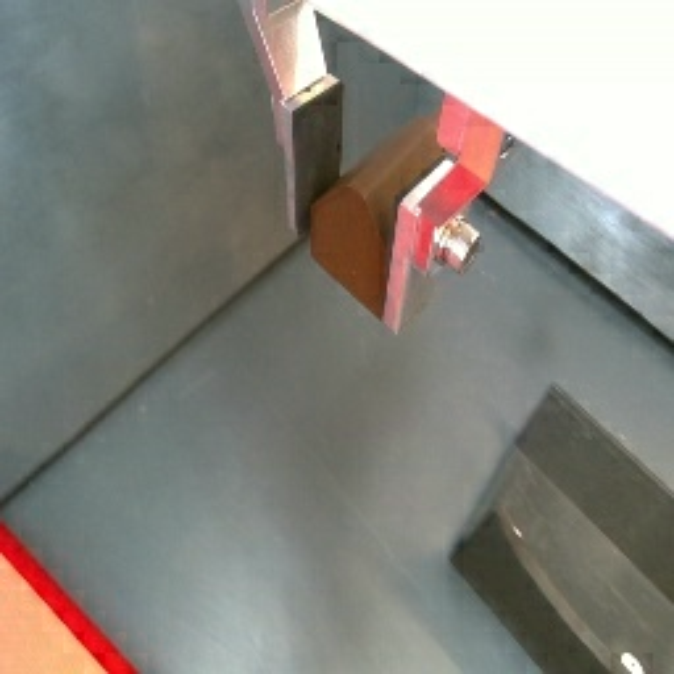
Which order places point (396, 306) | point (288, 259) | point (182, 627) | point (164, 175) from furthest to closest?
1. point (288, 259)
2. point (164, 175)
3. point (182, 627)
4. point (396, 306)

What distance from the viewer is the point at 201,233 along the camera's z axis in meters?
0.303

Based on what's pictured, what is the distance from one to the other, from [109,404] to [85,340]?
0.035m

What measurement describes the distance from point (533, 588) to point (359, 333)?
0.568 ft

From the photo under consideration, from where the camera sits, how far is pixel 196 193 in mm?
299

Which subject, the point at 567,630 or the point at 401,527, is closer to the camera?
the point at 567,630

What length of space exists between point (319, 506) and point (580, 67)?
0.768 feet

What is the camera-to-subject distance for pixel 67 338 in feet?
0.857

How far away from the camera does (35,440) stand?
0.841 feet

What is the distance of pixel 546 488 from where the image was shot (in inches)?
10.61

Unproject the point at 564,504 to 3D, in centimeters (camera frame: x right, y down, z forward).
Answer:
(15.3, 8.0, 26.5)

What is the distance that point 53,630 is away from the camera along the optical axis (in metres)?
0.184

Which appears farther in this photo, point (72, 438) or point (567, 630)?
point (72, 438)

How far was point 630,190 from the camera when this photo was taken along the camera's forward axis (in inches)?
2.48

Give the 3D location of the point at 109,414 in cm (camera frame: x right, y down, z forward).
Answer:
(-15.2, 3.9, 28.3)

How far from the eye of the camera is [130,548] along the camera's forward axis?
0.811ft

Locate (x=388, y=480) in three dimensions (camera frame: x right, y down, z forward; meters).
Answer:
(0.039, 0.070, 0.273)

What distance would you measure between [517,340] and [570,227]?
0.317ft

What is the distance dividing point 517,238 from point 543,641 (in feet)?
0.832

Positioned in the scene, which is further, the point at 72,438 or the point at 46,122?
the point at 72,438

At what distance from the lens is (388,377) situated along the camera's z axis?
30.6cm

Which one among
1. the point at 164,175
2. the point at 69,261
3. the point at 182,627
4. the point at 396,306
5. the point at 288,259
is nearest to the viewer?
the point at 396,306

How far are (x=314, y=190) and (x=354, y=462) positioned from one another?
0.550ft
